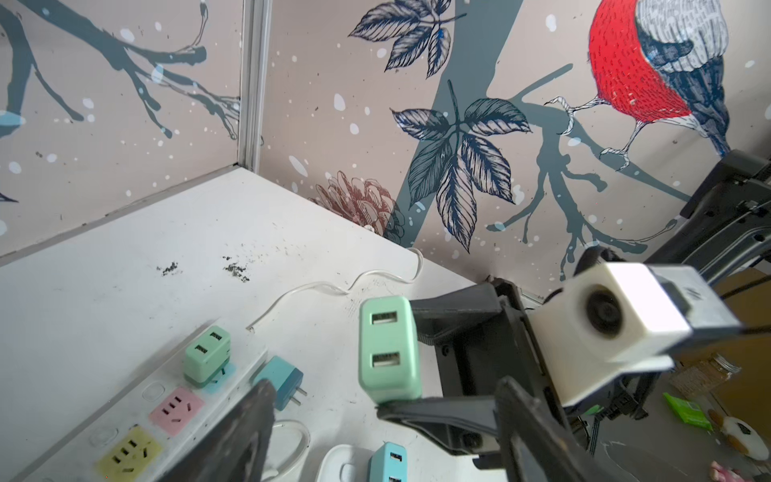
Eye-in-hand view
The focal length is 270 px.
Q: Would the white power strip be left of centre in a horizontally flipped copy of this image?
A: no
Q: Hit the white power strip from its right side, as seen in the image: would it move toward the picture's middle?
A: no
